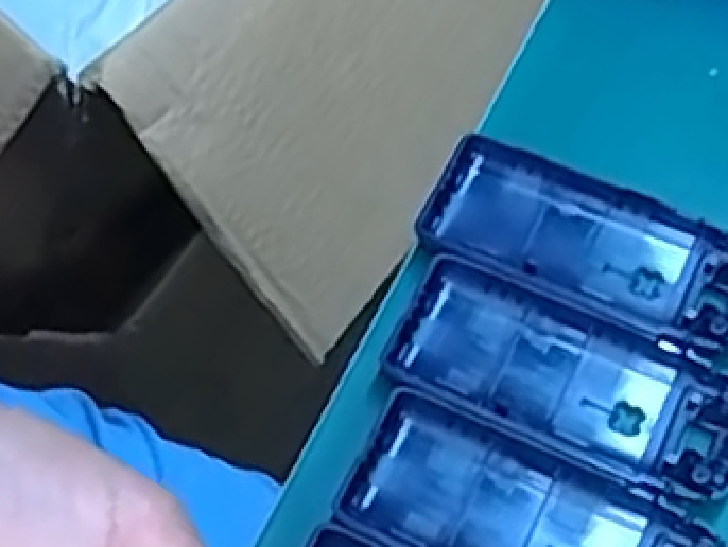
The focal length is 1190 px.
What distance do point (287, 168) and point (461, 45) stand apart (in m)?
0.132

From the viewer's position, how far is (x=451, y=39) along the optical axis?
62.2cm

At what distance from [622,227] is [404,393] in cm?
9.2

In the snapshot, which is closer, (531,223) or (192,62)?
(531,223)

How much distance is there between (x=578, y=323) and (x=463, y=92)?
0.943ft

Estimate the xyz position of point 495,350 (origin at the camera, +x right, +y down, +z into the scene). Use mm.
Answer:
(41, 24, 367)

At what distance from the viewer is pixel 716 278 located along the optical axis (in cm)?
37.1

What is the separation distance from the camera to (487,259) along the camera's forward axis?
36.8cm

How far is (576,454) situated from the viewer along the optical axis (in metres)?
0.338

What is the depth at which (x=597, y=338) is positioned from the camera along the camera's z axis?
1.184ft

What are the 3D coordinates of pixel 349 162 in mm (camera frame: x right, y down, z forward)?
(-7, -54, 582)

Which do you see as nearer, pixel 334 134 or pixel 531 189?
pixel 531 189

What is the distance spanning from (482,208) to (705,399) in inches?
3.70

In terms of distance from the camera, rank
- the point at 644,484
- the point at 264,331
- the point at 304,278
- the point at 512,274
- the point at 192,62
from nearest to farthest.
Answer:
the point at 644,484 → the point at 512,274 → the point at 192,62 → the point at 304,278 → the point at 264,331

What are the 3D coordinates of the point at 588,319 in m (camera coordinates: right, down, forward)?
(0.068, 0.014, 0.361)

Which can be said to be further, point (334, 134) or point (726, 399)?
point (334, 134)

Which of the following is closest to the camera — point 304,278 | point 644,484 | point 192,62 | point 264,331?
point 644,484

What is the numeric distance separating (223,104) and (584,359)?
0.750ft

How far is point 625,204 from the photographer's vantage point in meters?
0.380

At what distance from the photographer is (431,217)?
389 mm

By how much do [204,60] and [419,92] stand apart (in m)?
0.137

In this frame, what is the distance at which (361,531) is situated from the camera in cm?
32.6

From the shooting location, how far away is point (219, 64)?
51.8 cm
